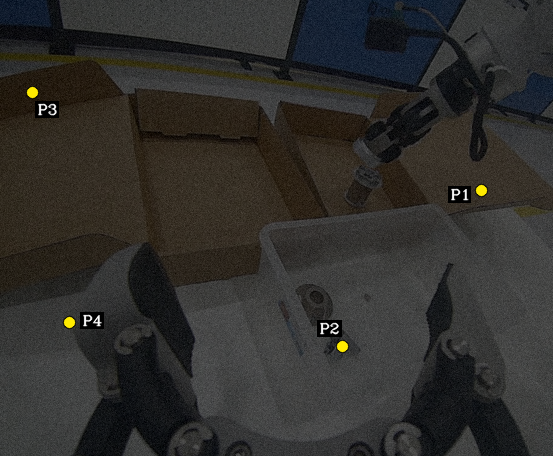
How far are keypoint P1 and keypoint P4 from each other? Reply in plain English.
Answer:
approx 66.5 cm
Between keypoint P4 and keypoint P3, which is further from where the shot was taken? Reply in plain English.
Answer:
Keypoint P3 is more distant.
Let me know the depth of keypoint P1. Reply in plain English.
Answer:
It's roughly 53.1 cm from the lens.
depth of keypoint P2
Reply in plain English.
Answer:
The depth is 33.7 cm.
